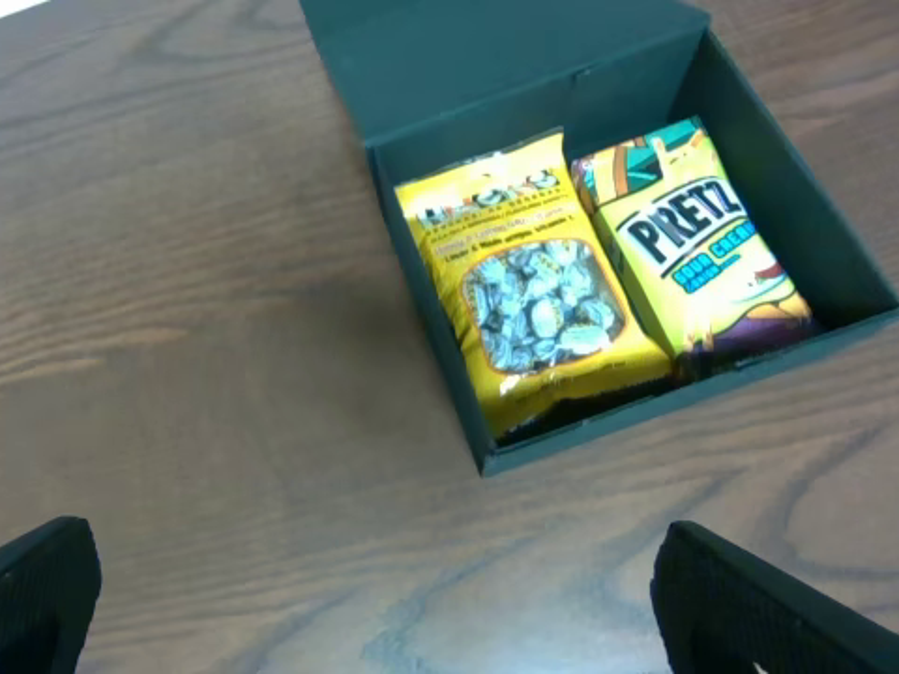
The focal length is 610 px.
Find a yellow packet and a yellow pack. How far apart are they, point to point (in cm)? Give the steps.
Yellow packet: pixel (555, 343), depth: about 33.5 cm
Yellow pack: pixel (722, 306), depth: about 31.8 cm
Offset in the image plane: about 8.5 cm
Depth offset = 33.5 - 31.8 = 1.7 cm
Total distance = sqrt(offset in the image plane^2 + depth offset^2) = sqrt(8.5^2 + 1.7^2) = 8.7 cm
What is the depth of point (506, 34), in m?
0.374
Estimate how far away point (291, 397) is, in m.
0.381
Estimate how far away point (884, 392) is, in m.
0.329
